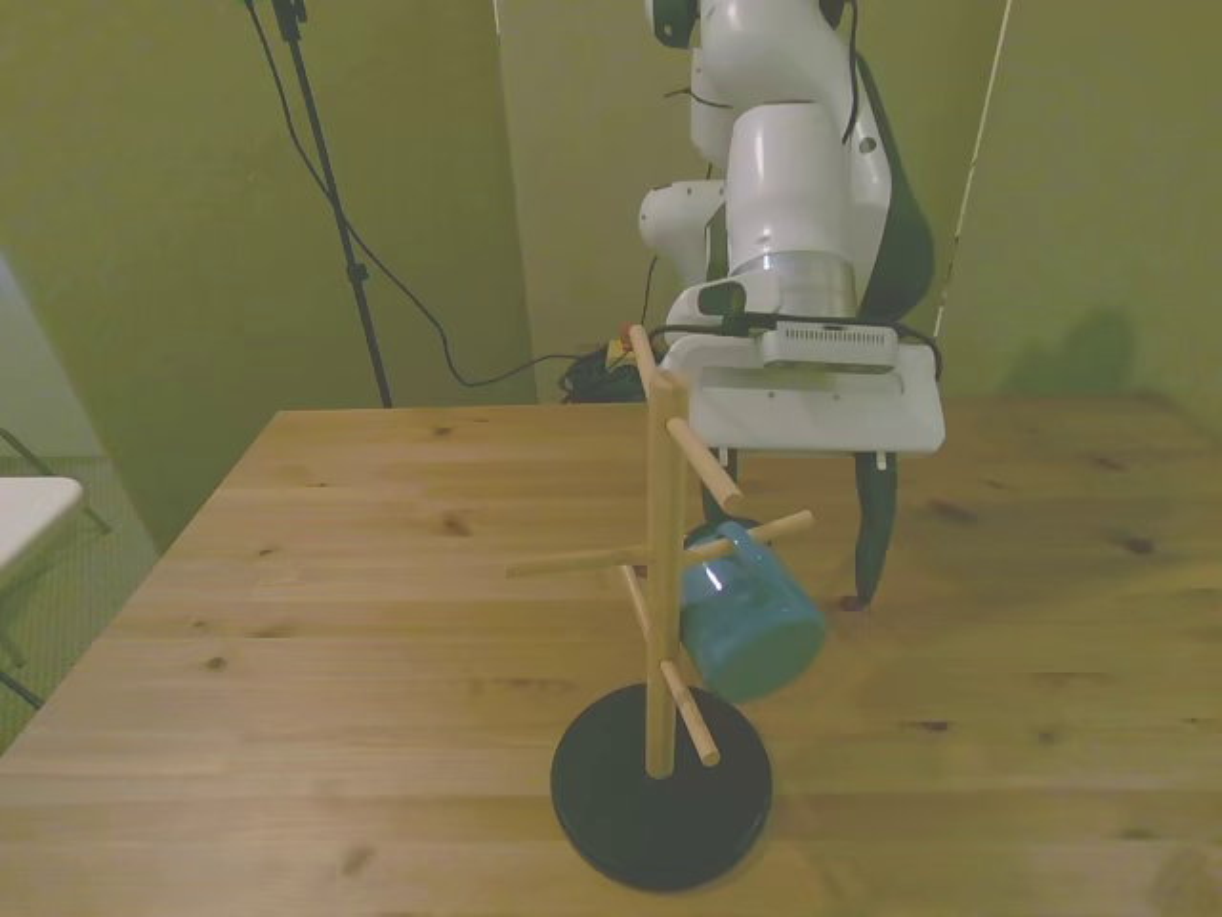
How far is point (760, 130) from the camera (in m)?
0.52
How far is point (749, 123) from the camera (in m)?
0.53
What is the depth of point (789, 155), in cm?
50.3
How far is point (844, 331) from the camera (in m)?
0.51
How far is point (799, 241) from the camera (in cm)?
49.0
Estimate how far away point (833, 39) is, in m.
0.64
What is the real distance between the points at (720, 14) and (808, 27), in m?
0.08
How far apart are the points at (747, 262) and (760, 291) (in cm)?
3.0
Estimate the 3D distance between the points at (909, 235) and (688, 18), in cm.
39.2
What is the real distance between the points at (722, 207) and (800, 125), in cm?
8.6
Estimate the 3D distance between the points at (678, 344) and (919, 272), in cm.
22.4
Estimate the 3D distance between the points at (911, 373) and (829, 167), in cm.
15.0
